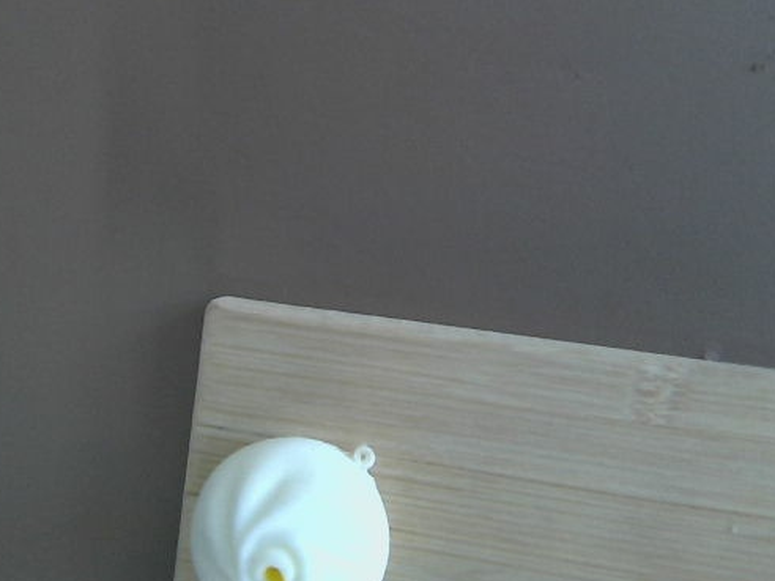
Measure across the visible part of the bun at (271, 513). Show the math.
Physical span ≈ 5.8 cm
Opposite edges: (192, 513), (386, 513)
Apparent span = 386 - 192 = 194 px
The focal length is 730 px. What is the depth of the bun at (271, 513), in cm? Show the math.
Depth = focal length × physical span / apparent span = 730 × 5.8 / 194 = 21.8 cm
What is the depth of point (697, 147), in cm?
23.7
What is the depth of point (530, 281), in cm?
24.4
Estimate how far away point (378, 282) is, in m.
0.251
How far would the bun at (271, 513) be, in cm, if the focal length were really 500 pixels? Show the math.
Depth = focal length × physical span / apparent span = 500 × 5.8 / 194 = 14.9 cm
